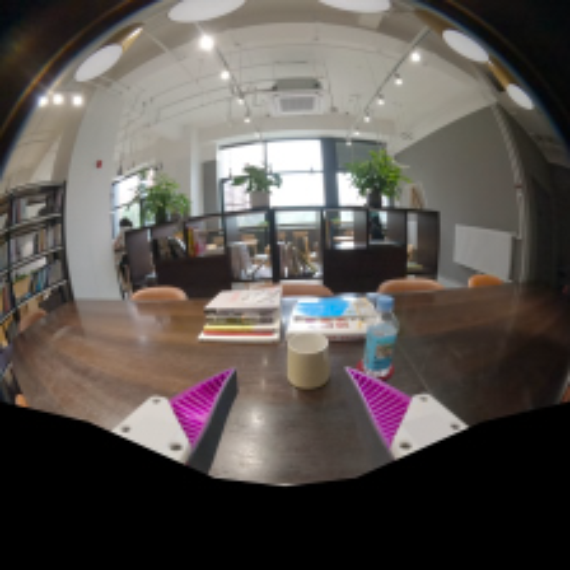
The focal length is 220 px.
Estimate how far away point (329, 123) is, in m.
4.826
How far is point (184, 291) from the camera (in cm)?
184.6
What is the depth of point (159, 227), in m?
1.812
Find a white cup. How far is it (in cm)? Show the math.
Pixel: (311, 360)
Endpoints: (288, 361), (326, 361)
Apparent span = 326 - 288 = 38 px
Physical span ≈ 7.3 cm
Distance from the camera = focal length × physical span / apparent span = 220 × 7.3 / 38 = 42.3 cm
